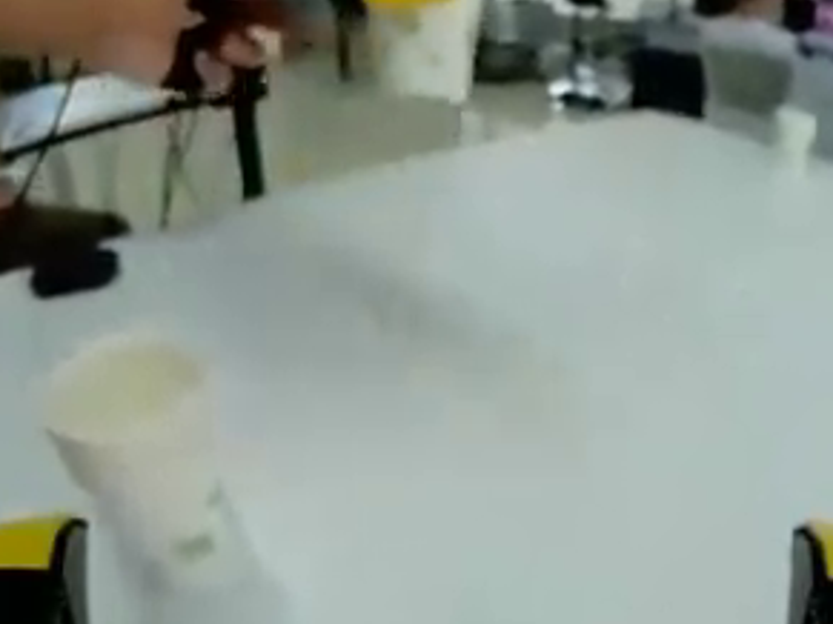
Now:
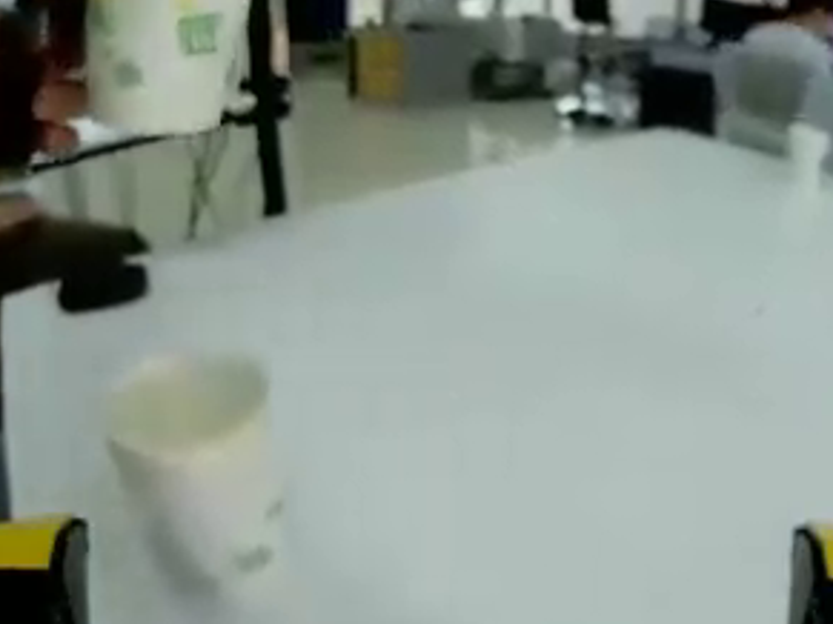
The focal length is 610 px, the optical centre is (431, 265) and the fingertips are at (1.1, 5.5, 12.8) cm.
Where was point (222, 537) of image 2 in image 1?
[162, 524]
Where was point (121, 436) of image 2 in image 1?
[62, 426]
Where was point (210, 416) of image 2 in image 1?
[151, 405]
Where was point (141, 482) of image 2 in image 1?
[83, 469]
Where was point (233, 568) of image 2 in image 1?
[173, 555]
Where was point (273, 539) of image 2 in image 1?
[215, 527]
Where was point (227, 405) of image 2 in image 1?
[168, 394]
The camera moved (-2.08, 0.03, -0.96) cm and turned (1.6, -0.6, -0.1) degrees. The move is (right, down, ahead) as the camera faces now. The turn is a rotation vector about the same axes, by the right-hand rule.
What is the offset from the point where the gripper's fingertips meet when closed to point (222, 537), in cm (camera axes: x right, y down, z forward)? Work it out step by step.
Match in image 1: (162, 524)
Lens distortion: too large to triangulate
Estimated depth ≈ 23.5 cm
Right of the camera ≈ -9.1 cm
Down from the camera ≈ 11.9 cm
From the fingertips = (right, down, depth) − fingertips = (-9.1, 11.9, 23.5) − (1.1, 5.5, 12.8) = (-10.2, 6.4, 10.7) cm
Would closing now pinch that exact spot? no
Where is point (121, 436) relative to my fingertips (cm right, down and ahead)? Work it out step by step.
Match in image 1: (62, 426)
Lens distortion: too large to triangulate
Estimated depth ≈ 21.6 cm
Right of the camera ≈ -12.5 cm
Down from the camera ≈ 6.9 cm
From the fingertips = (right, down, depth) − fingertips = (-12.5, 6.9, 21.6) − (1.1, 5.5, 12.8) = (-13.6, 1.4, 8.8) cm
Would closing now pinch that exact spot? no
